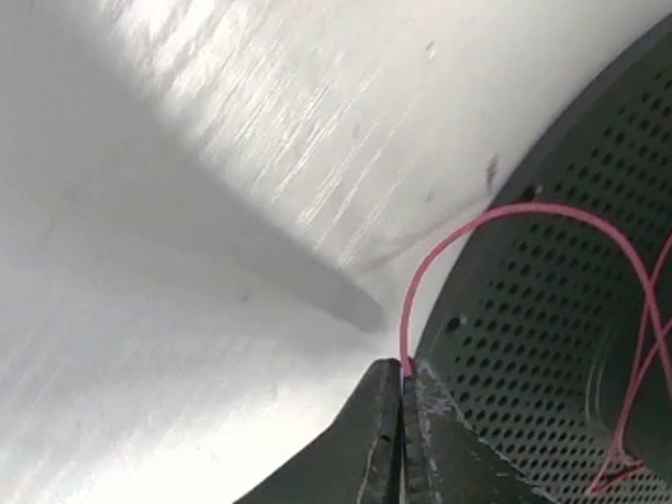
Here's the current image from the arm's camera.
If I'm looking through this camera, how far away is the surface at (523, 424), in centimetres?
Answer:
Looks like 19.0 cm.
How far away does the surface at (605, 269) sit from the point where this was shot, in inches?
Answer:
The surface at (605, 269) sits about 6.9 in away.
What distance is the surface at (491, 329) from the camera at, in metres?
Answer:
Its depth is about 0.166 m.
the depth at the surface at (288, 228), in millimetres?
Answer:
Somewhere near 133 mm.
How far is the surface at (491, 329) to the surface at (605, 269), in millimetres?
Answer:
My estimate is 32 mm.
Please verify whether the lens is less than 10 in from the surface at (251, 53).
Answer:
yes
